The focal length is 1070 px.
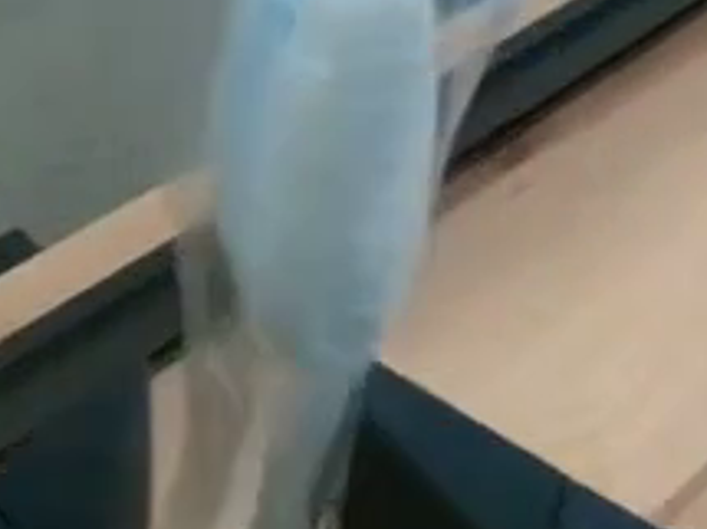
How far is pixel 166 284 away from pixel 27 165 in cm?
121.0

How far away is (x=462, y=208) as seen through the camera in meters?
0.302

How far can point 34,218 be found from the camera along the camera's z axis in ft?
4.390

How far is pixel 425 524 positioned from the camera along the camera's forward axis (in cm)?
8.0

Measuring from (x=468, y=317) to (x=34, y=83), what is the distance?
4.311 ft

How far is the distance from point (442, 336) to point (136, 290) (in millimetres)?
79

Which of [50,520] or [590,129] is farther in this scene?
[590,129]

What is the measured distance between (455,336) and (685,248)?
0.075 meters

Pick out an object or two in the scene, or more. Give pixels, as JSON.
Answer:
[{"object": "wrapped toothbrush", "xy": [310, 169]}]

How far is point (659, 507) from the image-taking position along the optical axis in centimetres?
26.3

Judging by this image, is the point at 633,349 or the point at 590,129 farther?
the point at 590,129

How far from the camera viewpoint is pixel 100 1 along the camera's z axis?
1.589 m

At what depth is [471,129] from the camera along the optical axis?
0.306 metres

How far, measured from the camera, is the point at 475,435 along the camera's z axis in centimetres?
8.8

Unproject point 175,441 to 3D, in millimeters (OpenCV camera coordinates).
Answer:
(-41, 40, 242)

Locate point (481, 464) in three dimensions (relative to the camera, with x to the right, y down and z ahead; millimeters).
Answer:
(9, 15, 83)

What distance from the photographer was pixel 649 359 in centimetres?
28.6
